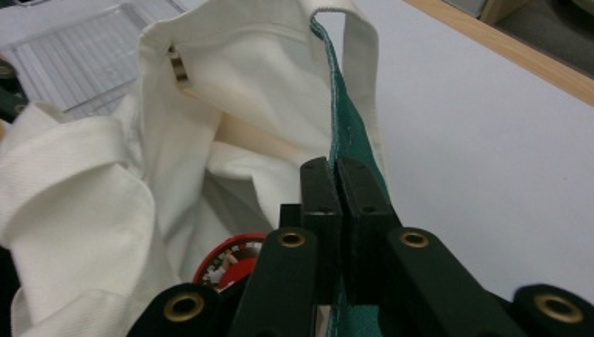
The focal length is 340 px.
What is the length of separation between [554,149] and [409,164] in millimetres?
148

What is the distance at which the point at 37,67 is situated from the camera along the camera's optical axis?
38.5 centimetres

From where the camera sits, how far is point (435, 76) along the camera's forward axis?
0.38 meters

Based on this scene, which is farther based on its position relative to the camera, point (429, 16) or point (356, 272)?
point (429, 16)

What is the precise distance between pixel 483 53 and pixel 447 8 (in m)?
0.13

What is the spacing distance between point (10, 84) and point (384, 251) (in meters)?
0.21

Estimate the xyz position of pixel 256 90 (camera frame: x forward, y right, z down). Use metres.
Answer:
(0.227, -0.028, -0.053)

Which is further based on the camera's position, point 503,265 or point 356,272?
point 503,265

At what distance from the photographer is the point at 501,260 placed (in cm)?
26.0

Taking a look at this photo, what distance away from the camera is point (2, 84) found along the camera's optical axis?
0.18m

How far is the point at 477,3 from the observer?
1354 mm

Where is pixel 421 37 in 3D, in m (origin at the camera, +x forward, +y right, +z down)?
(0.421, 0.159, -0.167)

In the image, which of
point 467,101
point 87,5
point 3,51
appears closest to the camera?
point 467,101

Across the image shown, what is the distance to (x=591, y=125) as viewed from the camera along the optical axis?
33.8 cm

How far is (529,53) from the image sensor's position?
1.428 ft

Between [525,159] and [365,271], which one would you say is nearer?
[365,271]

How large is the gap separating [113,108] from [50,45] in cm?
15.4

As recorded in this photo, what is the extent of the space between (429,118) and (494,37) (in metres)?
0.21

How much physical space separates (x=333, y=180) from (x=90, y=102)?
349mm

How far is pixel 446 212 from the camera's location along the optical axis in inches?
11.16

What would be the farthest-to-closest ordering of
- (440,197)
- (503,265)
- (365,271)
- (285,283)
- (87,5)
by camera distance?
(87,5) → (440,197) → (503,265) → (365,271) → (285,283)

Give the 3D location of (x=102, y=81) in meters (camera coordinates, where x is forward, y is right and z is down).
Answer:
(0.372, -0.214, -0.097)

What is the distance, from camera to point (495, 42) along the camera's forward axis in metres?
0.45
